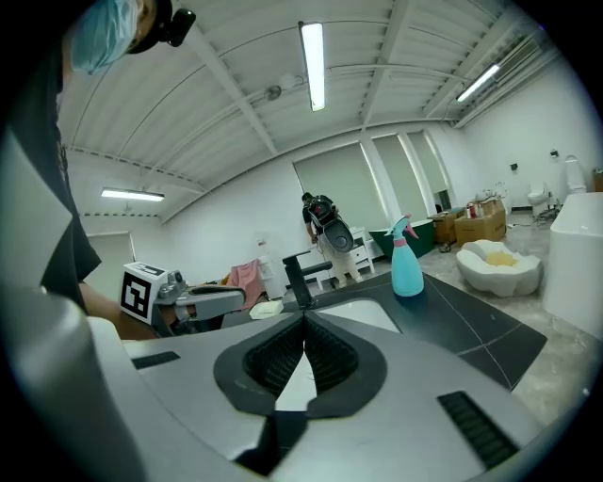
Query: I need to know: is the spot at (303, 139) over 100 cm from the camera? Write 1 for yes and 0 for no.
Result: 1
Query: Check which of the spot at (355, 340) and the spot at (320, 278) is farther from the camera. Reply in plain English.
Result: The spot at (320, 278), by depth.
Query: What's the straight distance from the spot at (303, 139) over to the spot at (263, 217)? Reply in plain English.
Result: 181 cm
